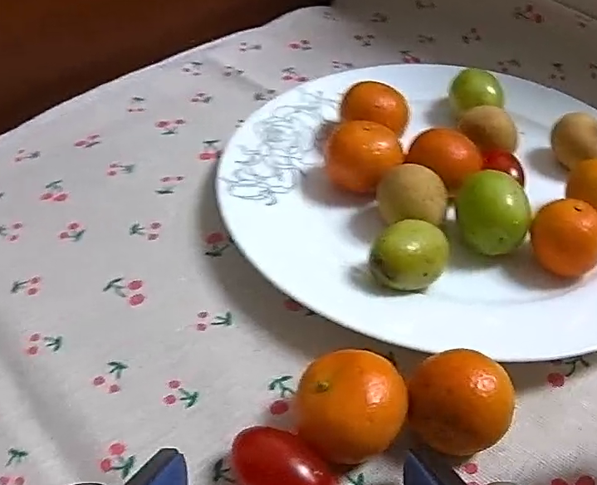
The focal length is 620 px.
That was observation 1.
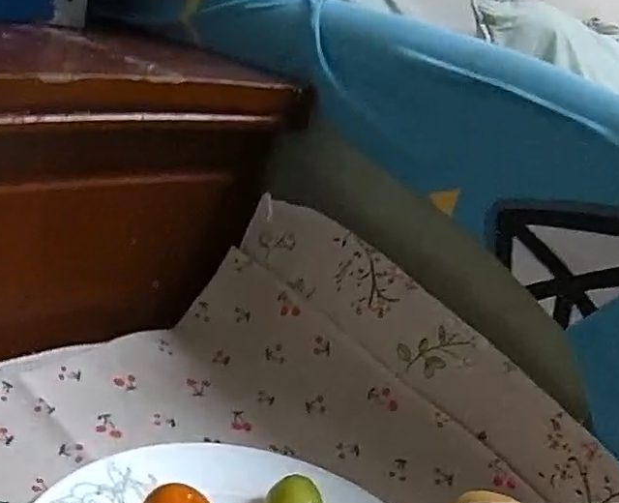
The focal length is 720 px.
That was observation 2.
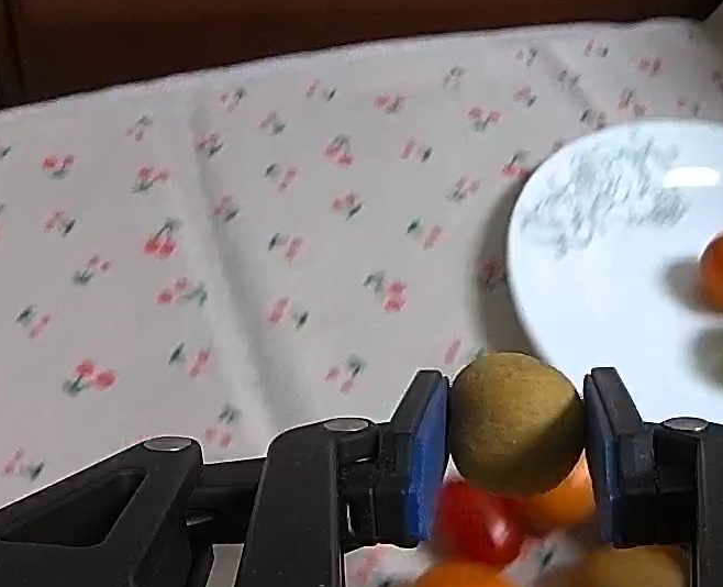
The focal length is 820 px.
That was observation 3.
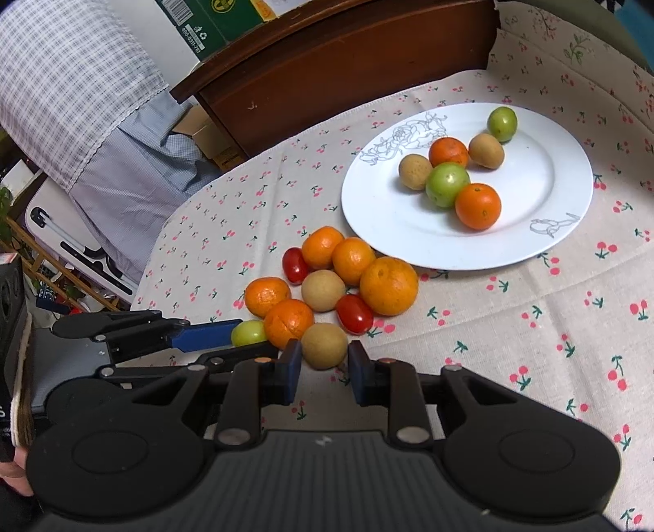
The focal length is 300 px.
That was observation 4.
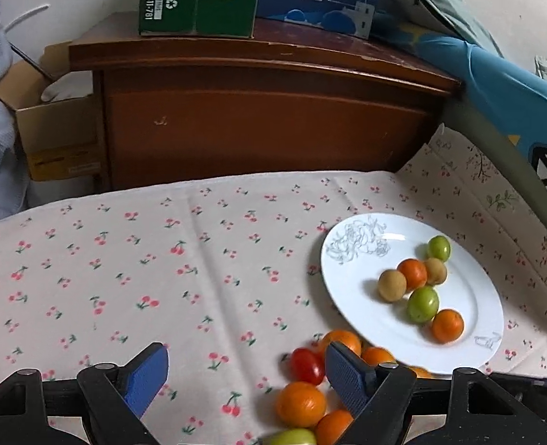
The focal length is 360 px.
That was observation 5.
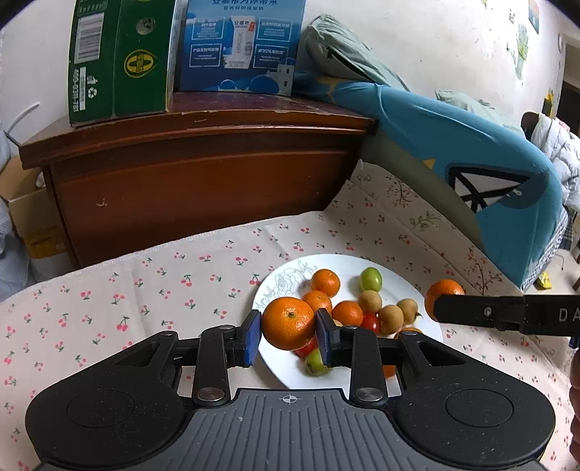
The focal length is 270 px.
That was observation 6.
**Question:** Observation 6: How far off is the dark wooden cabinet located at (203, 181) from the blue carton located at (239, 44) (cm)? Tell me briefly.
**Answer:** Somewhere around 32.6 cm.

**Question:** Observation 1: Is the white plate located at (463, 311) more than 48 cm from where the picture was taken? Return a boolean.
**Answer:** False

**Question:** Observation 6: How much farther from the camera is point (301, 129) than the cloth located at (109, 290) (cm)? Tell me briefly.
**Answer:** I'd say 7.6 cm.

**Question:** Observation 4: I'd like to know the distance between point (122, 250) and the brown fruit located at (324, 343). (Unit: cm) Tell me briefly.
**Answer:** Approximately 69.5 cm.

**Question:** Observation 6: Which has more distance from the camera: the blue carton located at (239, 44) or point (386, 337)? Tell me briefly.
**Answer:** That's the blue carton located at (239, 44).

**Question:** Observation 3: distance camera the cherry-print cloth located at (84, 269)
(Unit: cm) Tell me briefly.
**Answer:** 29.9 cm, roughly.

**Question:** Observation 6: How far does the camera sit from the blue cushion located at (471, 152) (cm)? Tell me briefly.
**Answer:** Roughly 26.1 cm from the viewpoint.

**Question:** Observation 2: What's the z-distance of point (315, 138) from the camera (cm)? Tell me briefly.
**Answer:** 45.4 cm or so.

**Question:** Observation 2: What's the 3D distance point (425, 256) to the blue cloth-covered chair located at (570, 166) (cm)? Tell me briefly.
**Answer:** Just about 9.9 cm.

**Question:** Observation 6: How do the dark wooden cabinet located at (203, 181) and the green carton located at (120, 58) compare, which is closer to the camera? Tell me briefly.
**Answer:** Pretty sure it's the green carton.

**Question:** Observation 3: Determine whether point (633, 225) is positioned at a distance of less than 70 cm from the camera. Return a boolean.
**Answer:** True

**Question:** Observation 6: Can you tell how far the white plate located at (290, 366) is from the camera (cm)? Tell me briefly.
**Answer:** Somewhere near 21.5 cm.

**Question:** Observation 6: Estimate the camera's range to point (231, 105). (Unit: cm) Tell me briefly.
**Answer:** I'd say 29.4 cm.

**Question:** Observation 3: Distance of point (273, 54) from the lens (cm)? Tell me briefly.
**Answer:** 41.4 cm from the camera.

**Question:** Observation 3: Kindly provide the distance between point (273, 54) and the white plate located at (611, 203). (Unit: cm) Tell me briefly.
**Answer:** It comes to 19.5 cm.

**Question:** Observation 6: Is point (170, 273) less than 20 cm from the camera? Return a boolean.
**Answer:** False

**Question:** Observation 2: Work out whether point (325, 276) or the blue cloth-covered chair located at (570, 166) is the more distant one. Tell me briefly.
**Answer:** Point (325, 276), it's more distant.

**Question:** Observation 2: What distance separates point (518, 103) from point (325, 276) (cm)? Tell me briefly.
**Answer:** Around 15.0 cm.

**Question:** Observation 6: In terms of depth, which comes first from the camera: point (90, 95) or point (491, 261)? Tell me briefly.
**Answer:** The closer one is point (90, 95).

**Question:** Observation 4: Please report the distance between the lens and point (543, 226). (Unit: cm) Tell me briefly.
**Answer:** Around 14.6 cm.

